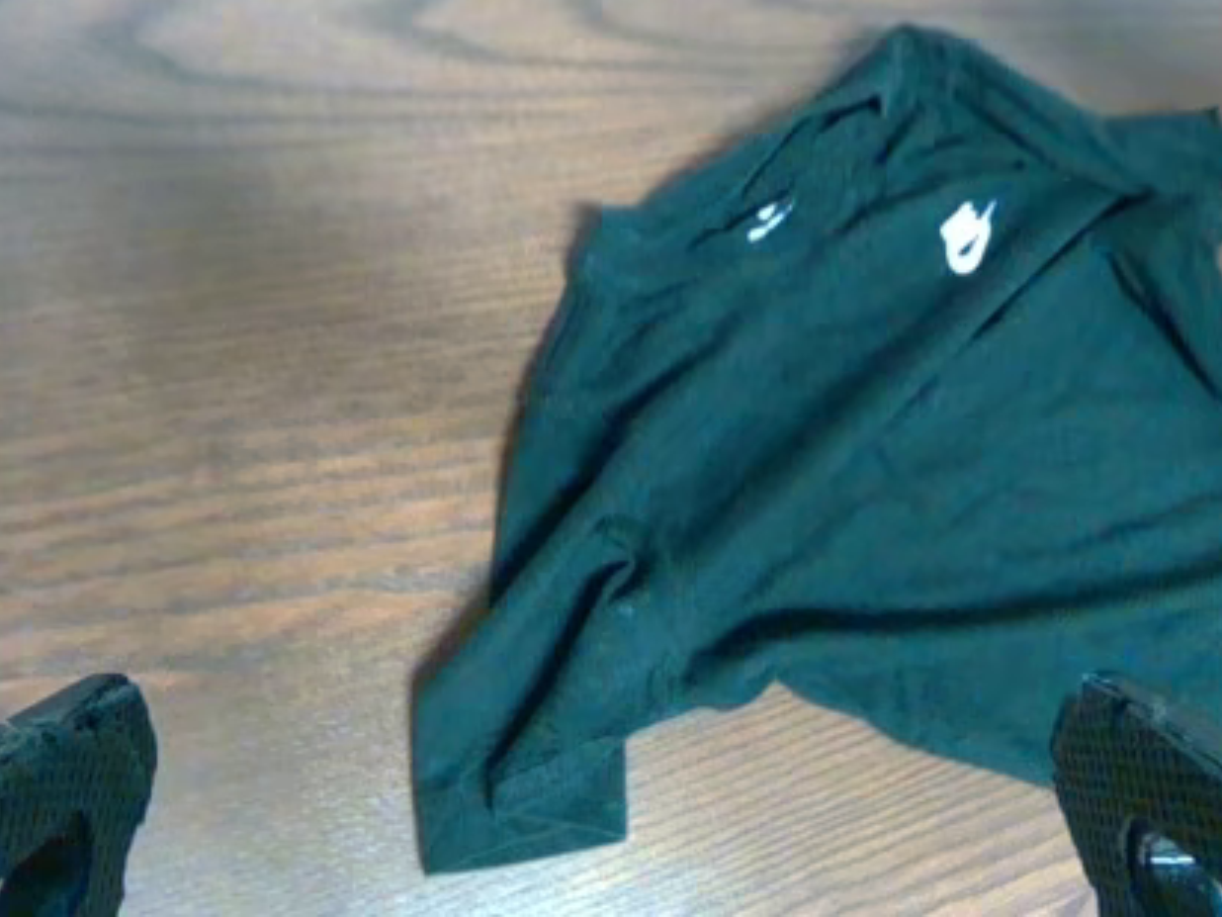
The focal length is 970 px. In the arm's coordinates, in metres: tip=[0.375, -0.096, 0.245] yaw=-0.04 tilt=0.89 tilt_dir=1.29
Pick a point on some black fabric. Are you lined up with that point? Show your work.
Black fabric: at (909, 485)
Spot straight below the gripper: (386, 768)
Offset right in the picture ~ 0.207 m
Offset up in the picture ~ 0.114 m
Picture right, in the arm's axes = (cos(yaw), sin(yaw)) = (cos(-0.04), sin(-0.04)) = (0.999, -0.040)
Picture up, in the arm's axes = (-sin(yaw), cos(yaw)) = (0.040, 0.999)
Move = offset right * picture right + offset up * picture up = 0.207 * (0.999, -0.040) + 0.114 * (0.040, 0.999) = (0.211, 0.106) m
Target = tip + move = (0.375, -0.096) + (0.211, 0.106) = (0.586, 0.010) m
Length of the move = sqrt(0.211**2 + 0.106**2) = 0.236 m
Lined up (within 0.02 m)? 0.236 >= 0.02, so no
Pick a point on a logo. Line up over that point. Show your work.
Logo: at (968, 229)
Spot straight below the gripper: (386, 768)
Offset right in the picture ~ 0.251 m
Offset up in the picture ~ 0.244 m
Picture right, in the arm's axes = (cos(yaw), sin(yaw)) = (cos(-0.04), sin(-0.04)) = (0.999, -0.040)
Picture up, in the arm's axes = (-sin(yaw), cos(yaw)) = (0.040, 0.999)
Move = offset right * picture right + offset up * picture up = 0.251 * (0.999, -0.040) + 0.244 * (0.040, 0.999) = (0.261, 0.234) m
Target = tip + move = (0.375, -0.096) + (0.261, 0.234) = (0.636, 0.138) m
Length of the move = sqrt(0.261**2 + 0.234**2) = 0.351 m
Already lined up (within 0.02 m)? 0.351 >= 0.02, so no
